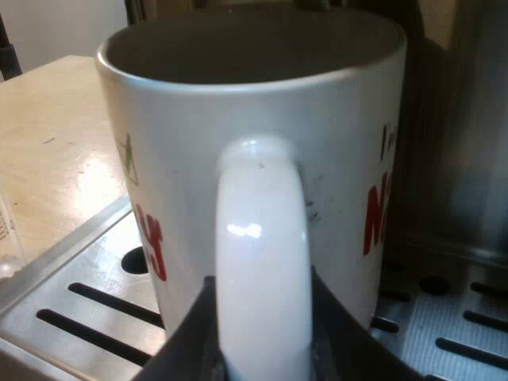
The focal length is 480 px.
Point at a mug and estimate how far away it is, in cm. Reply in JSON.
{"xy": [238, 102], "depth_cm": 10.2}
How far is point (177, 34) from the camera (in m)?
0.151
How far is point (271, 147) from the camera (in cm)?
10.5
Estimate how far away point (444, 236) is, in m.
0.197
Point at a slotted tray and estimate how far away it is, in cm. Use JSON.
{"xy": [79, 309], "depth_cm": 18.1}
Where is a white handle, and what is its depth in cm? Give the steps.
Pixel: (261, 262)
Opposite edges: (216, 261), (308, 259)
Size in the image = sqrt((308 - 216)^2 + (261 - 259)^2) = 92 px
True size ≈ 1.6 cm
Distance from the camera = focal length * true size / size in the image = 480 * 1.6 / 92 = 8.3 cm
